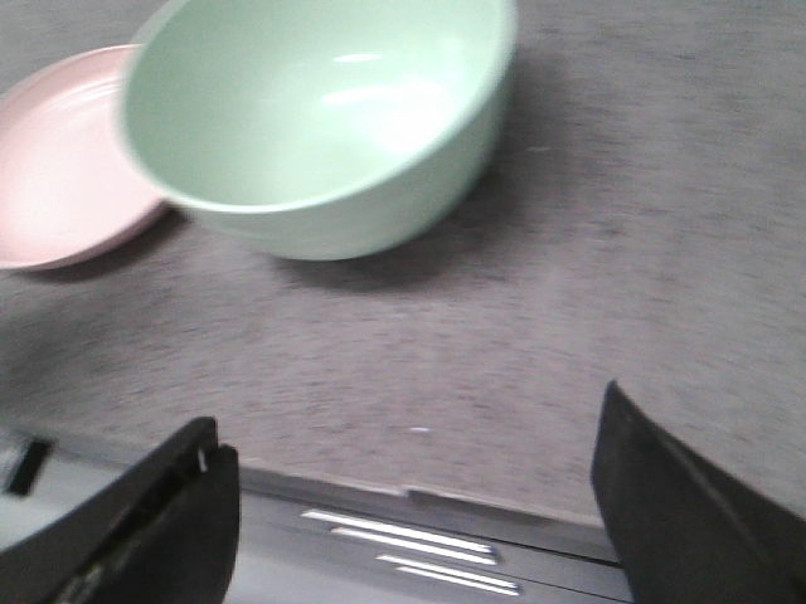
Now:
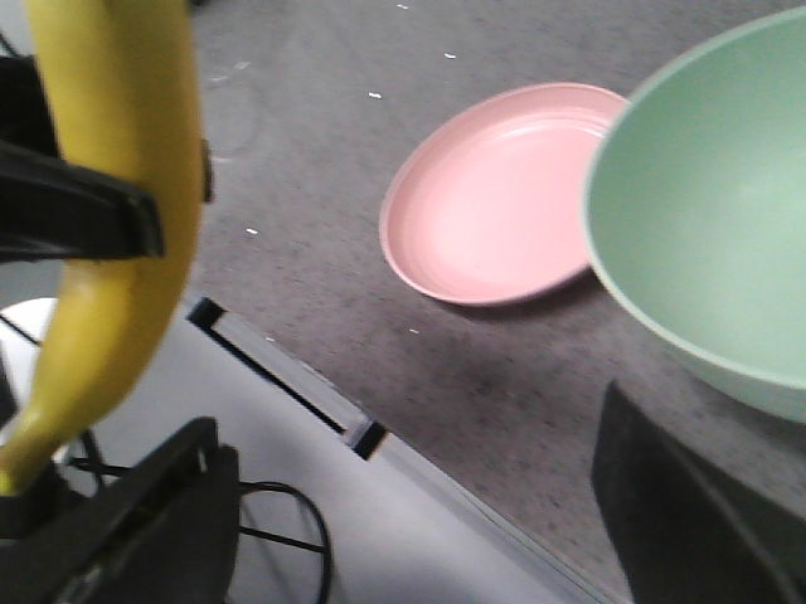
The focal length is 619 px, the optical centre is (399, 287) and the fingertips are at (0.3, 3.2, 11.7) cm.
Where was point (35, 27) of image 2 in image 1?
out of view
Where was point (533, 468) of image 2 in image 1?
[156, 391]
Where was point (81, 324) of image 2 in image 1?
out of view
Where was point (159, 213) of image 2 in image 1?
out of view
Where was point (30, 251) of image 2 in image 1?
out of view
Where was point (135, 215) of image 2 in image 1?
out of view
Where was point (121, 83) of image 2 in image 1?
out of view
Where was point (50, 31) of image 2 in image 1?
out of view
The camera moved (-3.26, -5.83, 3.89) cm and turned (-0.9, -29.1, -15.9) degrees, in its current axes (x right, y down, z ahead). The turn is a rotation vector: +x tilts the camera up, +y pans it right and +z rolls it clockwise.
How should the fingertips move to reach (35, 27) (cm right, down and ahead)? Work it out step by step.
In image 1: out of view, so can't triangulate
Estimated depth ≈ 16.0 cm
Right of the camera = (x - centre x) × depth / focal length = (35 - 399) × 16.0 / 619 = -9.4 cm
Down from the camera = (y - centre y) × depth / focal length = (27 - 287) × 16.0 / 619 = -6.7 cm
From the fingertips = (right, down, depth) - fingertips = (-9.4, -6.7, 16.0) - (0.3, 3.2, 11.7) = (-9.7, -9.9, 4.3) cm
Between the fingers? no
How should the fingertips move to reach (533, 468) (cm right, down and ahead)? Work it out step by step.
In image 1: (156, 391)
Lens distortion: small
Without the rotation = (156, 391) rotated by (0.9, 29.1, 15.9) degrees = (462, 351)
Parallax in y = 351 - 468 = -117 px
Pixels from centre = 351 - 287 = 64 px
Depth = (focal length × move down - pixels from centre × move ahead) / parallax = (619 × (-5.83) - 64 × 3.89) / (-117) = (-3608.77 - 248.96) / (-117) = -3857.73 / (-117) = 33.0 cm
Right of the camera = (x - centre x) × depth / focal length = (533 - 399) × 33.0 / 619 = 7.1 cm
Down from the camera = (y - centre y) × depth / focal length = (468 - 287) × 33.0 / 619 = 9.6 cm
From the fingertips = (right, down, depth) - fingertips = (7.1, 9.6, 33.0) - (0.3, 3.2, 11.7) = (6.8, 6.4, 21.3) cm
Between the fingers? no
